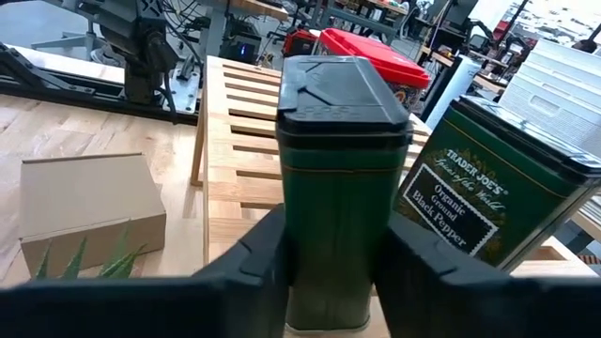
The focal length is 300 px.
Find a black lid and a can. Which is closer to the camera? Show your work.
Black lid: pixel (341, 111), depth ≈ 6.9 cm
Can: pixel (500, 182), depth ≈ 11.3 cm
Depths: 6.9 < 11.3
Answer: black lid
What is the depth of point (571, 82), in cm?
79.0
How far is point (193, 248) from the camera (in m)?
0.331
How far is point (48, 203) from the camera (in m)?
0.259
